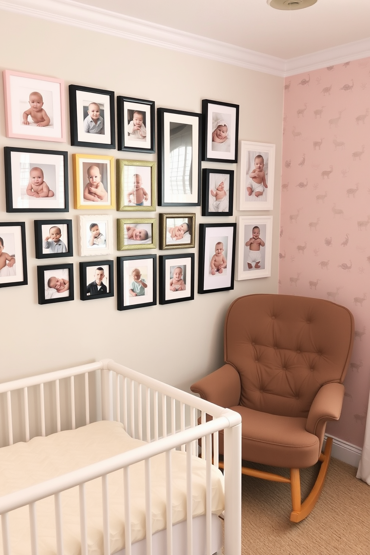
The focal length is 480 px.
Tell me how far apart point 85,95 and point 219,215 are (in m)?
1.04

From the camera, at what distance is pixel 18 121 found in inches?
79.7

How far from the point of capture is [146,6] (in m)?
2.15

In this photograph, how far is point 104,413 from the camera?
2.38 m

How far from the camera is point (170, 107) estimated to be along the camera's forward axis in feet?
8.34

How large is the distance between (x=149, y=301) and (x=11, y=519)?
1.27 m

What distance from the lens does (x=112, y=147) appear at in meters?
2.32

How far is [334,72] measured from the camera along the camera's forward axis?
9.12 feet

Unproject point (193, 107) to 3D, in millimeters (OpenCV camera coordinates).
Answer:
(45, -943, 2645)

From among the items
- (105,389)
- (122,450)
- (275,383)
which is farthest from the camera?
(275,383)

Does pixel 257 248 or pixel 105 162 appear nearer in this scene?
pixel 105 162

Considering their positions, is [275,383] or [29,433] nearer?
[29,433]

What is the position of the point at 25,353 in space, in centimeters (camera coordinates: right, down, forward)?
(-73, 35, 219)

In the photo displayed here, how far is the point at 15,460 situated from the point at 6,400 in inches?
12.7

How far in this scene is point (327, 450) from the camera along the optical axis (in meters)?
2.77

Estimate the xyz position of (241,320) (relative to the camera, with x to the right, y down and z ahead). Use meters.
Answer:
(0.34, 0.26, 2.87)

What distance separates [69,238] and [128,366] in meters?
0.77

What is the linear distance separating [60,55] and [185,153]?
810mm

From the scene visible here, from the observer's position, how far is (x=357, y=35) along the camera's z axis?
2.53 metres

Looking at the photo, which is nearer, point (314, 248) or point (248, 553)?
point (248, 553)

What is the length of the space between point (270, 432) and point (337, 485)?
622mm

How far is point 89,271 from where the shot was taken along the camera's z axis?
233cm

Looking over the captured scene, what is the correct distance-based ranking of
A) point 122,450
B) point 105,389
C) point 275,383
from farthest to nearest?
point 275,383, point 105,389, point 122,450
